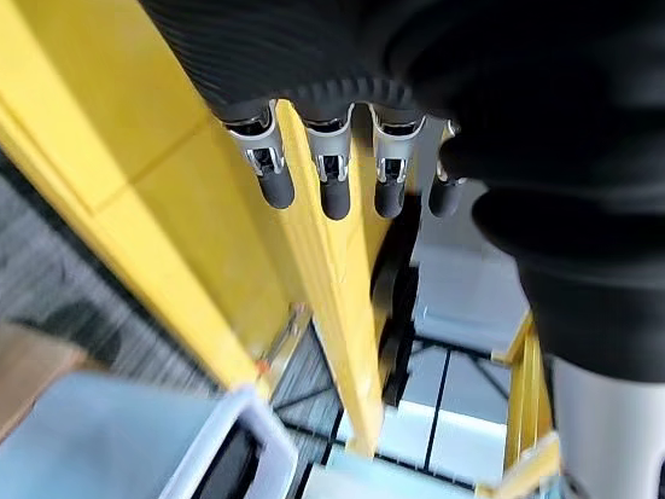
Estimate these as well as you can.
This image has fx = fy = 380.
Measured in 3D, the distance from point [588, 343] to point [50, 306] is eighty-four centimetres.
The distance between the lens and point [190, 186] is sixty-eight centimetres.
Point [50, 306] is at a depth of sixty-nine centimetres.
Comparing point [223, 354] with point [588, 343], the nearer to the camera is point [588, 343].
